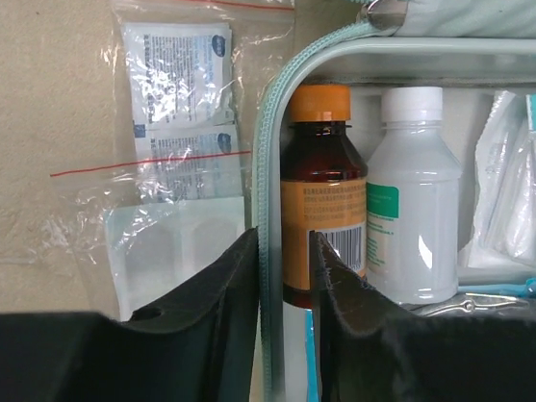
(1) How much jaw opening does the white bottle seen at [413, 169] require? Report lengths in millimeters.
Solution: 42 mm
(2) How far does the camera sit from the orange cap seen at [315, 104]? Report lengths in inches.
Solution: 6.4 in
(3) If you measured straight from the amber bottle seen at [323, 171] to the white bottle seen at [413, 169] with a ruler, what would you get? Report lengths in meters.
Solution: 0.041 m
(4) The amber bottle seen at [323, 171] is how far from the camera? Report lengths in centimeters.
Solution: 15.9 cm
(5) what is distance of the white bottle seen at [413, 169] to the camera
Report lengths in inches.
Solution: 6.5 in
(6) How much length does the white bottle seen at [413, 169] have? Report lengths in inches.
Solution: 3.9 in
